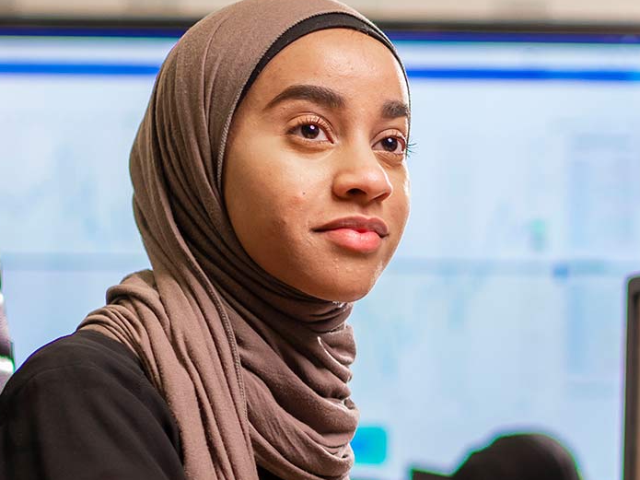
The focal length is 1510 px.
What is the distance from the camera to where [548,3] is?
4733mm

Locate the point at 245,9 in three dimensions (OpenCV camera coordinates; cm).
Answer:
(-6, -20, 132)

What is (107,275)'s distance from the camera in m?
4.92

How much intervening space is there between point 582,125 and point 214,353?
374 centimetres

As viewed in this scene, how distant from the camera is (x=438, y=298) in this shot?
4.79m

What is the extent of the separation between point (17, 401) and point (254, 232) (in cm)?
26

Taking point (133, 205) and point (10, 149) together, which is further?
point (10, 149)

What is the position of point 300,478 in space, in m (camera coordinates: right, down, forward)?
(-0.02, 0.20, 1.25)

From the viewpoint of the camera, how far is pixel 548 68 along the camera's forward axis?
4809 mm

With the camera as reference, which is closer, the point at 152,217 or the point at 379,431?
the point at 152,217

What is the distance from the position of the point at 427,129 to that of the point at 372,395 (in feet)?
2.85

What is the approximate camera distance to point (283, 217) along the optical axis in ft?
4.05

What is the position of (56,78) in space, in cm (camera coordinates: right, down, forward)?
(-87, -53, 505)

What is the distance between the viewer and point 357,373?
469cm

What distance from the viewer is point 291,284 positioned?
1.26 meters

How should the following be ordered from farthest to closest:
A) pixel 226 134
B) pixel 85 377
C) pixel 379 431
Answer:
pixel 379 431 > pixel 226 134 > pixel 85 377

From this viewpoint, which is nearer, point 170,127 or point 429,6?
point 170,127

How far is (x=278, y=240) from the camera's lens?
4.06 ft

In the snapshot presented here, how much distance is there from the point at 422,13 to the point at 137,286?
3621 millimetres

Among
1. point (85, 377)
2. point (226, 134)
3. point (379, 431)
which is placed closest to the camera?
point (85, 377)

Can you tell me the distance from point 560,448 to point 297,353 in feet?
5.68

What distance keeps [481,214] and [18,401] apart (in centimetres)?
382

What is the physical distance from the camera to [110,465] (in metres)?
1.03
